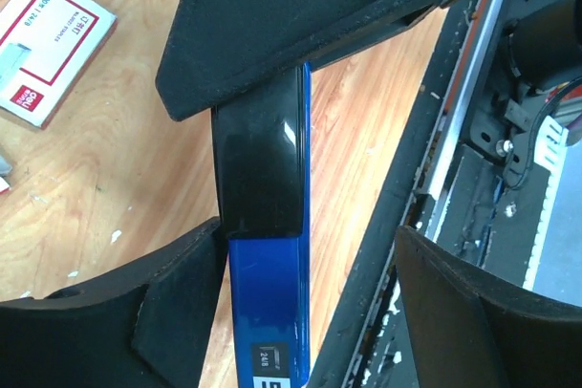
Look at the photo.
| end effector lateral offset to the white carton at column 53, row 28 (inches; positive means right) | -5.0 |
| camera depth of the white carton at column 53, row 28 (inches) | 7.0 |
